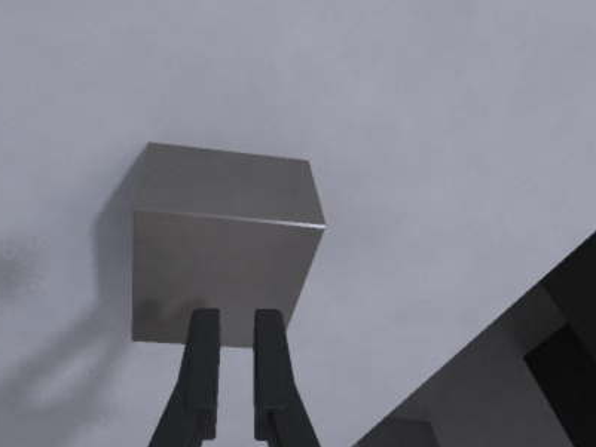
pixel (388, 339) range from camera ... 30.7 centimeters.
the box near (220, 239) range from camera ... 16.7 centimeters.
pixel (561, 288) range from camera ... 139.4 centimeters.
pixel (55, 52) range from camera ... 15.4 centimeters.
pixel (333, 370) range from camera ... 32.6 centimeters.
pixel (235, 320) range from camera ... 20.1 centimeters.
